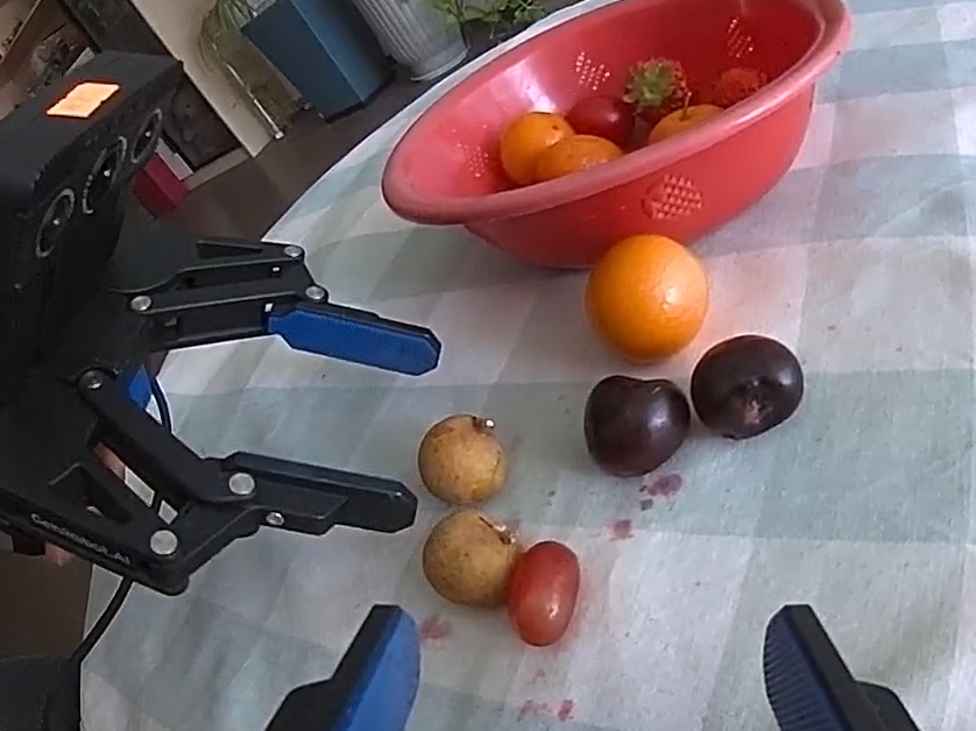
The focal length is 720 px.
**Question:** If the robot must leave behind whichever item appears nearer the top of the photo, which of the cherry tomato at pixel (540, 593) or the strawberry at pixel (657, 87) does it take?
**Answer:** the cherry tomato

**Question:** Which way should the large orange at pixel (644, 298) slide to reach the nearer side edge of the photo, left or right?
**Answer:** right

